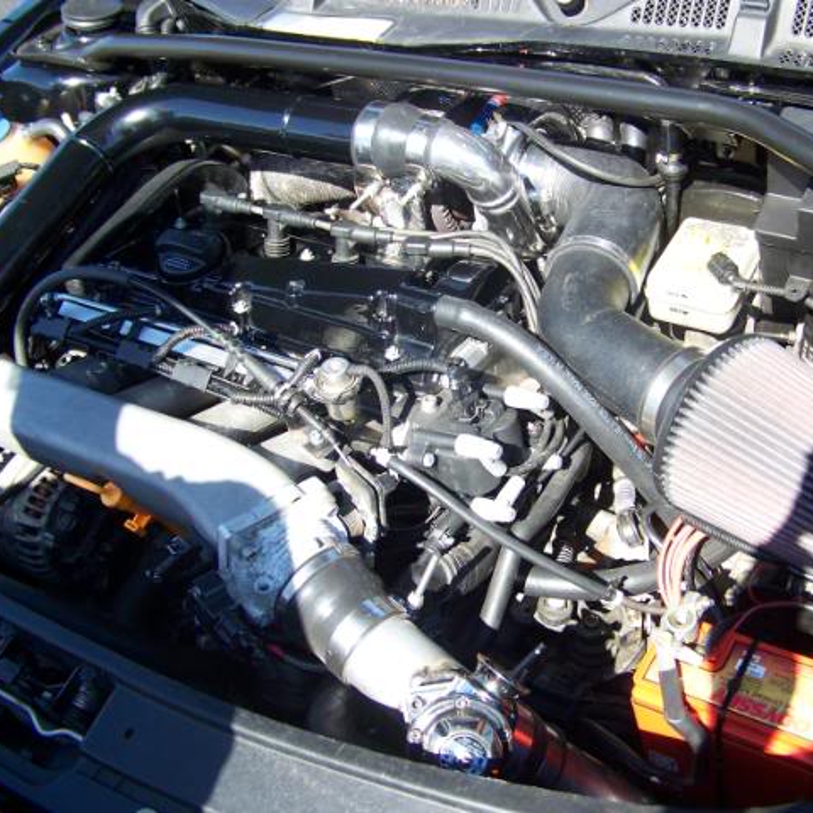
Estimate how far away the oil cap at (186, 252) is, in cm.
111.0
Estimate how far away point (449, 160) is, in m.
1.161
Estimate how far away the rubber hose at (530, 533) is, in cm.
106.8
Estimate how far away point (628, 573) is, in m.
0.962
